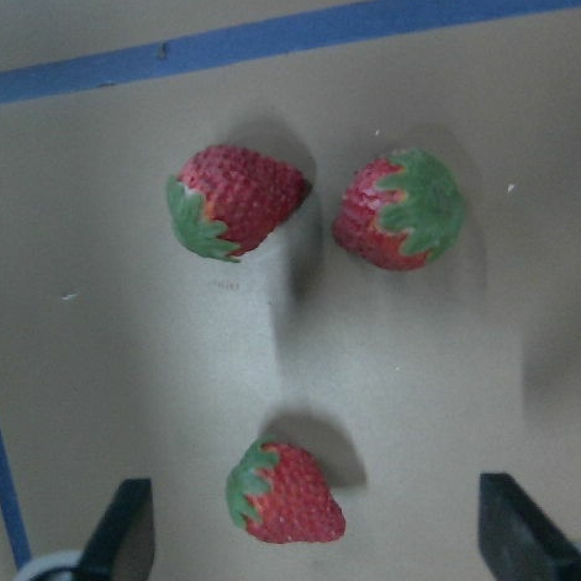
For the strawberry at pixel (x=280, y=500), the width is 1.3 inches.
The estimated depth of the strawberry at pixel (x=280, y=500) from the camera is 6.8 inches.
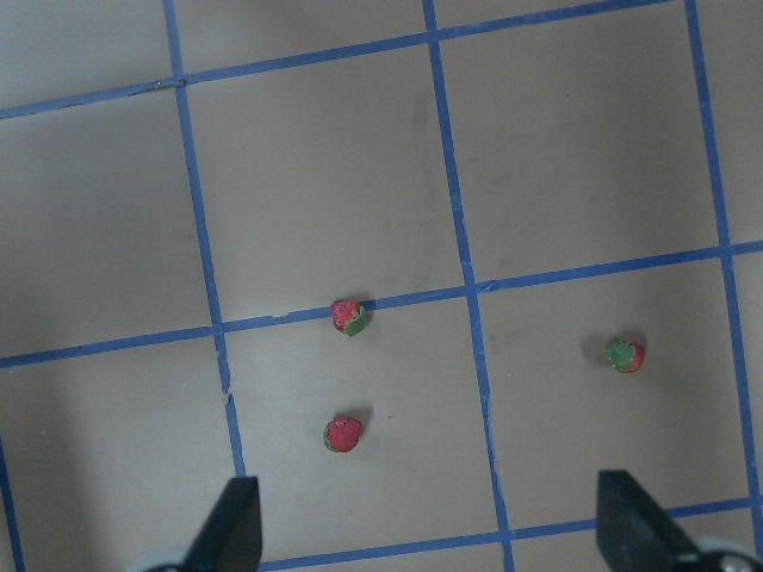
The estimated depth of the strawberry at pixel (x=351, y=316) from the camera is 19.7 inches.
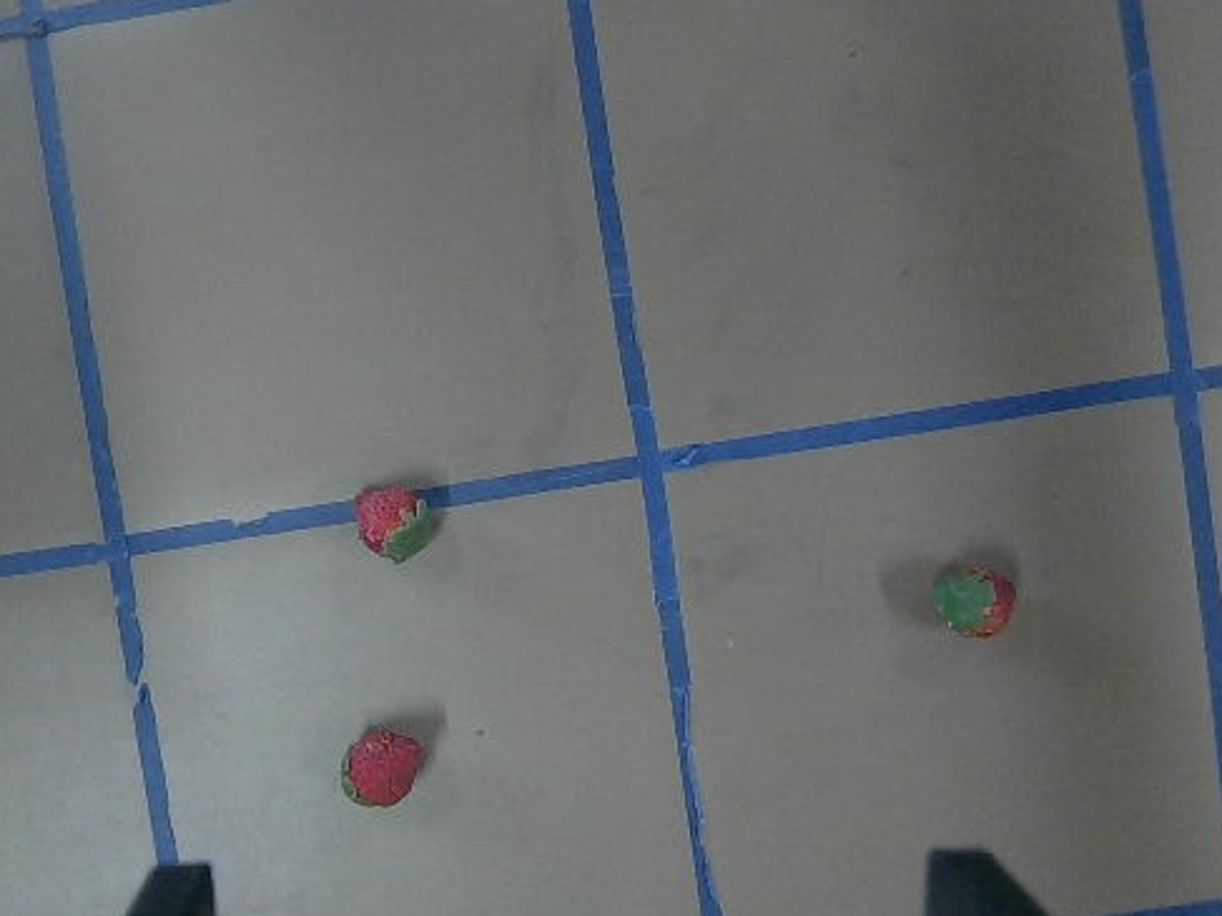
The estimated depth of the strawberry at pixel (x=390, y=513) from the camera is 19.7 inches.
